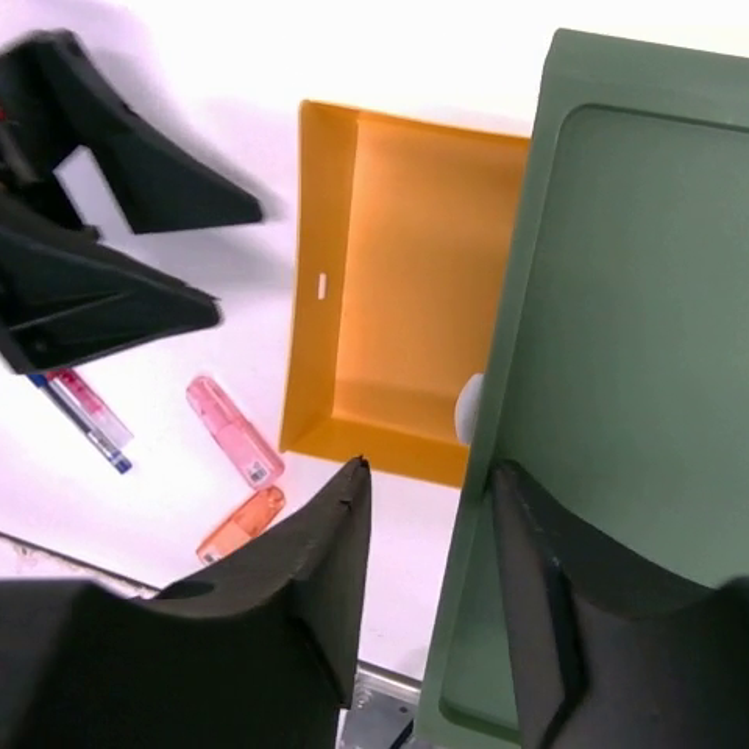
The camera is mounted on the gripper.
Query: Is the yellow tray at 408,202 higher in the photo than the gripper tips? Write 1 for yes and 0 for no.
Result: 1
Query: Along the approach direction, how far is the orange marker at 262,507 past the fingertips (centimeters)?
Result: 13.2 centimeters
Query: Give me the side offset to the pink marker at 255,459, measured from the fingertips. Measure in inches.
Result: left 4.8 inches
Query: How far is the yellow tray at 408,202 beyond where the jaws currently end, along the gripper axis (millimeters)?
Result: 225 millimeters
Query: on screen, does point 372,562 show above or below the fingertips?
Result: below
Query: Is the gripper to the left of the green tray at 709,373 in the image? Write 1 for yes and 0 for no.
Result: 1
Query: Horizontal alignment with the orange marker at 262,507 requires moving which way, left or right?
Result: left
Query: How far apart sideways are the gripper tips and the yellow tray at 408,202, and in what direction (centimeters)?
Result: left 1.6 centimeters
